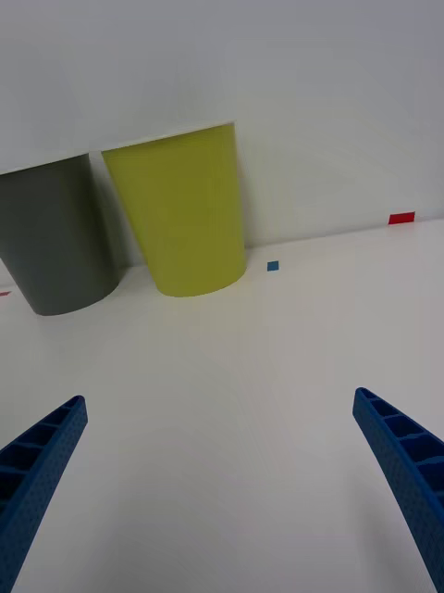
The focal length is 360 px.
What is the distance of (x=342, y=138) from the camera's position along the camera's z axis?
59.0cm

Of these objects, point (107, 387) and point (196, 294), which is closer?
point (107, 387)

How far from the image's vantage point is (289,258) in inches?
24.33

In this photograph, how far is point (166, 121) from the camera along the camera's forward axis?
0.597 meters

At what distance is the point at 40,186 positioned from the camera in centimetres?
49.4

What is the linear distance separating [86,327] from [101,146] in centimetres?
32.2

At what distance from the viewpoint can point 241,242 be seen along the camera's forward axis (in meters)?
0.579

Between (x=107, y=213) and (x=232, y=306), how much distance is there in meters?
0.342

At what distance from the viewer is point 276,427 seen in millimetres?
305

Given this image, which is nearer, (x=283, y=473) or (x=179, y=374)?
(x=283, y=473)

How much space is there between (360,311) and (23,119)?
0.623 metres

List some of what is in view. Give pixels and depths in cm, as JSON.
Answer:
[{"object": "light green bin", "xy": [190, 214], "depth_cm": 49.1}, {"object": "gray bin", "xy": [60, 237], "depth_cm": 53.9}]

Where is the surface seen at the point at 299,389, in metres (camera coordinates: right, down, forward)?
(0.073, 0.086, 0.338)

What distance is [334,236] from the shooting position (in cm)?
66.5

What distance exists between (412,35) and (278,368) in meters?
0.516

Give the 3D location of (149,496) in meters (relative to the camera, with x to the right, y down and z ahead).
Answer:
(-0.054, 0.149, 0.271)

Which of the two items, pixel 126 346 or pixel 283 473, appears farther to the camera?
pixel 126 346

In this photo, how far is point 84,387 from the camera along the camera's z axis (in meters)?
0.406
